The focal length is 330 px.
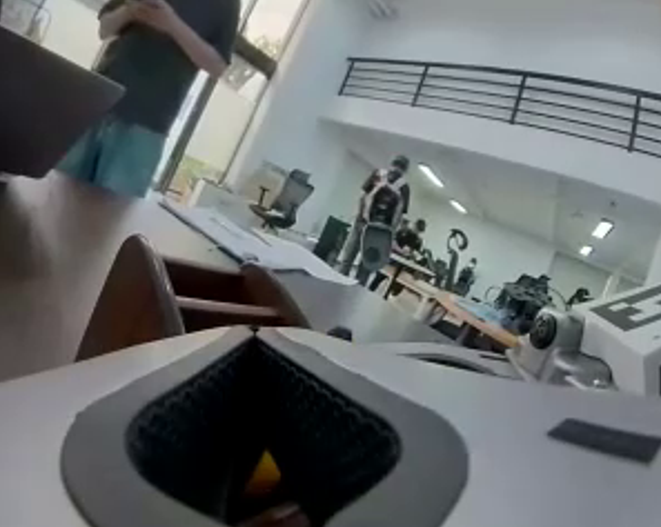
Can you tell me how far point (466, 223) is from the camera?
766.5 centimetres

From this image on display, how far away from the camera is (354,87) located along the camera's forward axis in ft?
17.69

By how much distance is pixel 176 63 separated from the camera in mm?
886

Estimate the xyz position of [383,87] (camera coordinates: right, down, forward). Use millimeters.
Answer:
(987, -2810, 5081)

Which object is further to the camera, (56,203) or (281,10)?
(281,10)

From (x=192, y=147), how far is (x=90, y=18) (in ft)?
7.32

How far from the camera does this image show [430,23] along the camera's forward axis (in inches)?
184.66

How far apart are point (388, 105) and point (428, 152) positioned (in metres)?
0.97

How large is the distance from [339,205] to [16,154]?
6871 millimetres

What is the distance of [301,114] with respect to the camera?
17.091ft

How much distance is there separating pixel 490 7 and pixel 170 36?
18.136 ft

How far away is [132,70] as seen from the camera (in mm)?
825

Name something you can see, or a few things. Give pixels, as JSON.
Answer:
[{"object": "box", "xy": [181, 296]}]

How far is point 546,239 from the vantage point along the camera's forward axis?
23.370 ft

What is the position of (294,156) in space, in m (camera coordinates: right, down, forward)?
(-0.573, -1.809, 5.537)

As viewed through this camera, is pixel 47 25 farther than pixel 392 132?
No

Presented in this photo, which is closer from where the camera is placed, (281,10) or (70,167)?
(70,167)

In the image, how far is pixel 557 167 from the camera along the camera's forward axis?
3.73 metres
